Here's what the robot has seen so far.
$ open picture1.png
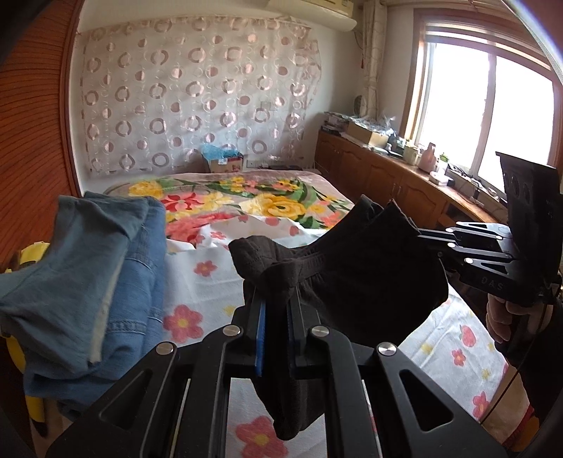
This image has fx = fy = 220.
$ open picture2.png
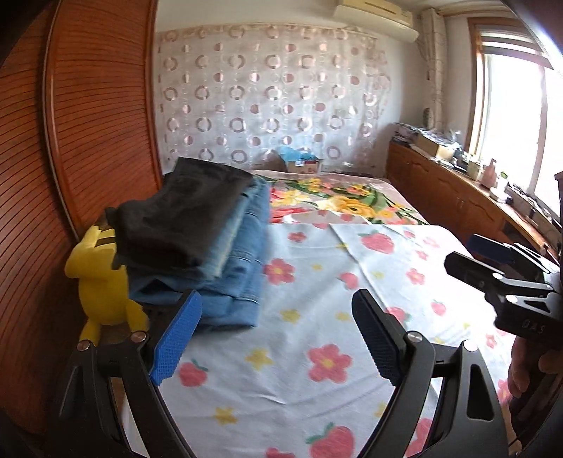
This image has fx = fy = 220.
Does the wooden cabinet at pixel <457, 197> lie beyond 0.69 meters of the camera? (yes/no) yes
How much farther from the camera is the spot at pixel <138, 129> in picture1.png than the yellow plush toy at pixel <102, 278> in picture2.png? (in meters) 1.02
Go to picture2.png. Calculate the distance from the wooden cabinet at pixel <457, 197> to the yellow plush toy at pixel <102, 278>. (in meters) 1.91
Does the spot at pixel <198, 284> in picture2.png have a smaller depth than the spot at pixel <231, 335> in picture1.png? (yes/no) no
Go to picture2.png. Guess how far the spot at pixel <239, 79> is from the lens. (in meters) 1.48
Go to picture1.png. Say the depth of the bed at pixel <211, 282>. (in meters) 0.29
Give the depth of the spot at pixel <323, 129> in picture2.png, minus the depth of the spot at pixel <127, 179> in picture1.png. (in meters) 0.26
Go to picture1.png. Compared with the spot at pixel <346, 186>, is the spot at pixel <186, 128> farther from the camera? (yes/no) no
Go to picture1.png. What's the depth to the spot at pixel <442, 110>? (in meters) 1.20
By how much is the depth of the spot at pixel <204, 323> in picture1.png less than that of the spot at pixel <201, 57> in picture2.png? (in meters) 1.08
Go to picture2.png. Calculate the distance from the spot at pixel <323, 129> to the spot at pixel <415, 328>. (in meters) 1.95
